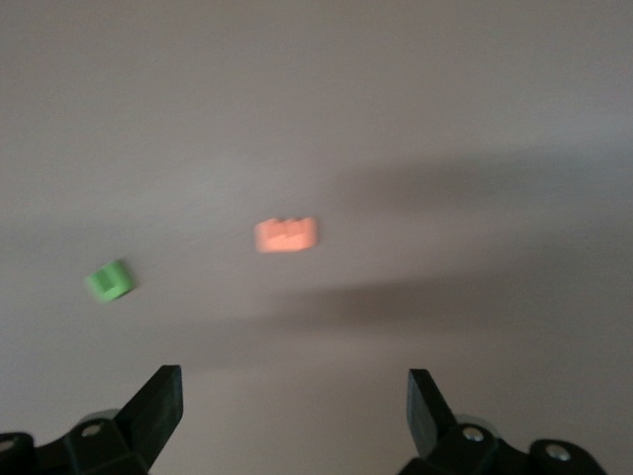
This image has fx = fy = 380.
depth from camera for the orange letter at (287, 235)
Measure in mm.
roughly 255 millimetres
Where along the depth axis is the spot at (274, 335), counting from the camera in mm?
roughly 272 millimetres
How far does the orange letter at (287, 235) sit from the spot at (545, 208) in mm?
roughly 168 millimetres
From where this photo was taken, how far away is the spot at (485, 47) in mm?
roughly 236 millimetres
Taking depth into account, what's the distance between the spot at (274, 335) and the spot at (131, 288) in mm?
roughly 110 millimetres
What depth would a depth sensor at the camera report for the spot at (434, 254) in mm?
roughly 254 millimetres
